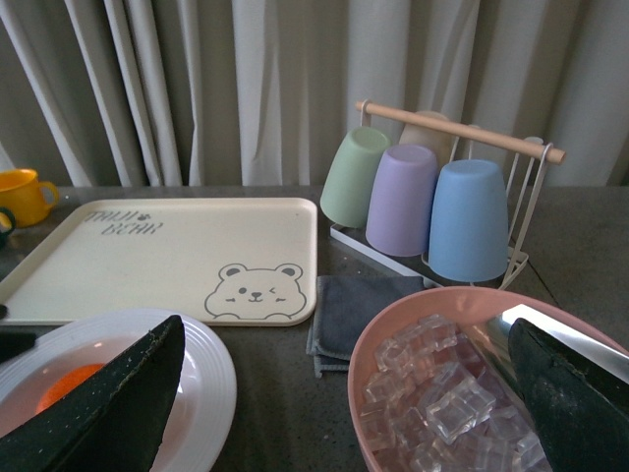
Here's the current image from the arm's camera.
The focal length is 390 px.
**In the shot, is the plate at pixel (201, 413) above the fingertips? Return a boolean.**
false

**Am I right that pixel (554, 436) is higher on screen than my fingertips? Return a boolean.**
false

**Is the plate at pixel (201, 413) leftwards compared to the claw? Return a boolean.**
true

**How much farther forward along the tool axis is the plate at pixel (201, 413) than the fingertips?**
approx. 12.8 cm

